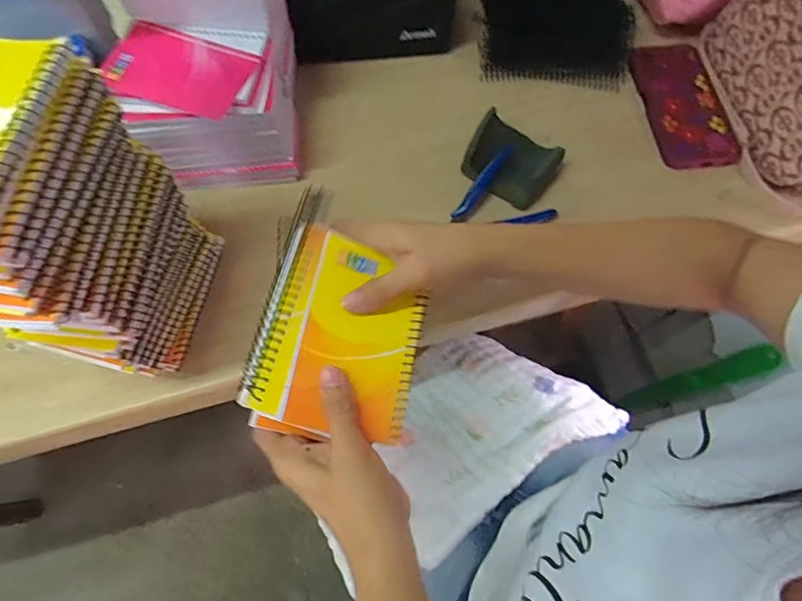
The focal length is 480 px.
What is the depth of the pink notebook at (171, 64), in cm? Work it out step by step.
Endpoints: (109, 54), (239, 93)
True size ≈ 11.9 cm
Size in the image = √((239 - 109)² + (93 - 54)²) = 136 px
Depth = focal length · true size / size in the image = 480 · 11.9 / 136 = 42.0 cm
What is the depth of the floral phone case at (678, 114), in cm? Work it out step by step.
Endpoints: (659, 46), (705, 168)
True size ≈ 14.6 cm
Size in the image = √((705 - 659)² + (168 - 46)²) = 130 px
Depth = focal length · true size / size in the image = 480 · 14.6 / 130 = 53.9 cm
